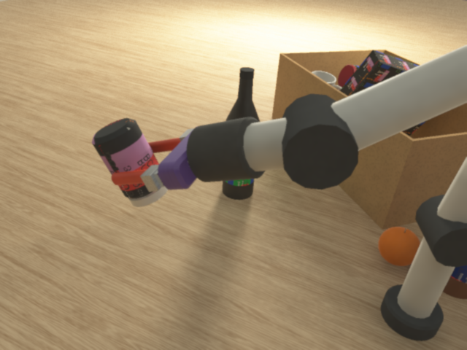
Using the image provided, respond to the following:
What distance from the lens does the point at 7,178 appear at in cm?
93.3

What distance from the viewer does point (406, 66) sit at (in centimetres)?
100.0

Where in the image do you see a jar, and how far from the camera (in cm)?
(128, 156), 50.0 cm

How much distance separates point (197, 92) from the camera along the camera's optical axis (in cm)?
147.9

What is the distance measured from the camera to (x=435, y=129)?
1.165 metres

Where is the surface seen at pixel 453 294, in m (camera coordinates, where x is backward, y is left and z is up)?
(-0.700, -0.398, -0.217)

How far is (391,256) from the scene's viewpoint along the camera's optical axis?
2.401 ft

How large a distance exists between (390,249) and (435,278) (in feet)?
0.532

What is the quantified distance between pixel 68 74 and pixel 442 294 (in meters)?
1.500

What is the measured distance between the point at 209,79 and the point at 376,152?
3.094ft

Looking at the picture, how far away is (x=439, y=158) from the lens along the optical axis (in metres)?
0.789

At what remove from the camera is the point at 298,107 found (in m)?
0.388

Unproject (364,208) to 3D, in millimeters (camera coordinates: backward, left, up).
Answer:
(-902, -306, -77)

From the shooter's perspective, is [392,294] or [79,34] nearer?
[392,294]

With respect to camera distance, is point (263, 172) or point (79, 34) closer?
point (263, 172)

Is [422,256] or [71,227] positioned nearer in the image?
[422,256]

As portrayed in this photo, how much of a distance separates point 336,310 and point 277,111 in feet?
2.474

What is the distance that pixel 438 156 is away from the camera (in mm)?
783
